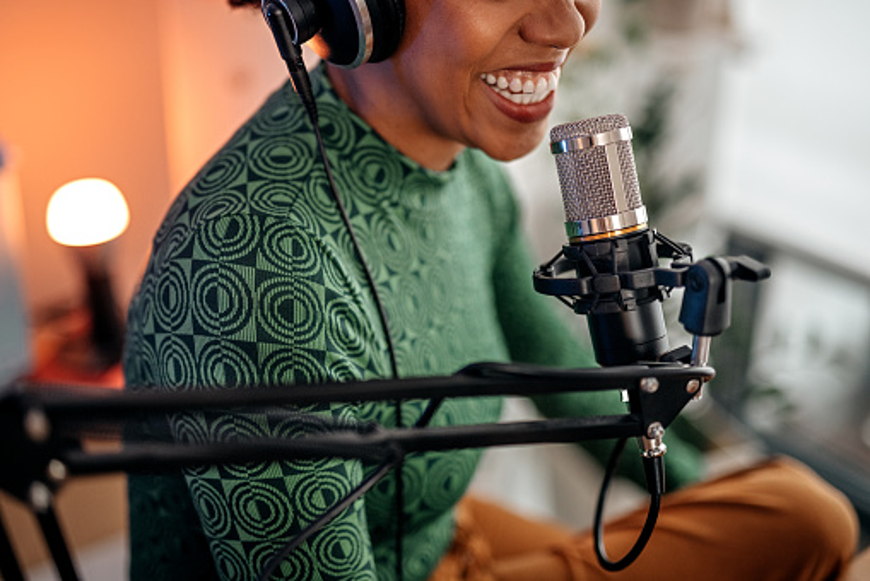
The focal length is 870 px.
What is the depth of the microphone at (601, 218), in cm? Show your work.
Edge pixels: (577, 120), (610, 365)
Physical span parallel to the image plane ≈ 16.7 cm
Span in the image = sqrt((610 - 577)^2 + (365 - 120)^2) = 247 px
Distance = focal length * physical span / span in the image = 870 * 16.7 / 247 = 58.8 cm
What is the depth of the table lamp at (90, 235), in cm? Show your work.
Edge pixels: (101, 178), (101, 365)
Physical span parallel to the image plane ≈ 33.0 cm
Span in the image = 365 - 178 = 187 px
Distance = focal length * physical span / span in the image = 870 * 33.0 / 187 = 153.5 cm
